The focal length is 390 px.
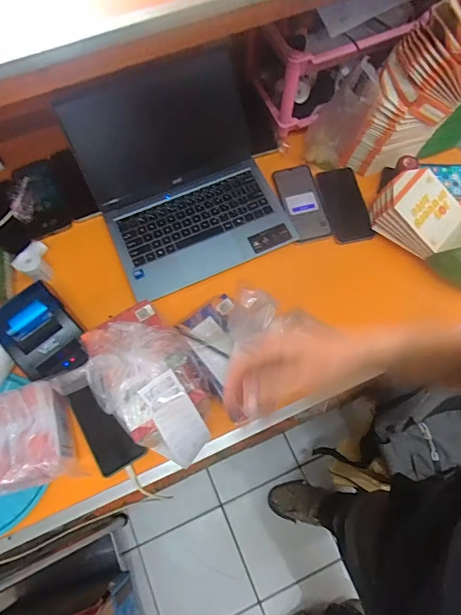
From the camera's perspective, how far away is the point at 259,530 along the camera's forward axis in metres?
1.321

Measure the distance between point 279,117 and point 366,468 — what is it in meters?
0.950

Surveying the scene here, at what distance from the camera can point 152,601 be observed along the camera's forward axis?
1.204 metres

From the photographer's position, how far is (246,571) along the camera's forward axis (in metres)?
1.278

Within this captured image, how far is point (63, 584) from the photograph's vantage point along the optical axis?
3.670ft

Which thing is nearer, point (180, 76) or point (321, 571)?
point (180, 76)

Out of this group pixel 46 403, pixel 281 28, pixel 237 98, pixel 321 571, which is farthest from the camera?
pixel 321 571

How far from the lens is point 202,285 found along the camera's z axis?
72.0cm

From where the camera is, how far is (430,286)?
0.765 meters

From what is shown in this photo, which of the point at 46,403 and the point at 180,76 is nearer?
the point at 46,403

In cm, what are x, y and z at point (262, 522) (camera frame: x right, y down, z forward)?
(10.7, 73.2, 132.8)

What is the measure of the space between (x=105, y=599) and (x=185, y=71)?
1.402 m

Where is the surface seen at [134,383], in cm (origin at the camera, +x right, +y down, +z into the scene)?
(-13.4, 10.6, 54.6)

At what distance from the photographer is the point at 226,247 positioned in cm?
72.5

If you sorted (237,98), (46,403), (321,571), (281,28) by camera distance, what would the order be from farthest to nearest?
(321,571)
(237,98)
(281,28)
(46,403)

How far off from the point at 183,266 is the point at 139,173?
0.224m

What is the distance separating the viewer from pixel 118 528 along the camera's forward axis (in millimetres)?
1260

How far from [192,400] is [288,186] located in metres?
0.477

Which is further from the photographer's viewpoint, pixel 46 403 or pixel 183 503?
pixel 183 503

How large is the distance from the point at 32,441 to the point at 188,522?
96.0 cm

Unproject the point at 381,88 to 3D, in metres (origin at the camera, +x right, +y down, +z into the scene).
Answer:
(0.255, -0.368, 0.658)

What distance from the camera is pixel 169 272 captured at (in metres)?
0.715

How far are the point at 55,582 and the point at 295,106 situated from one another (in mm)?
1380
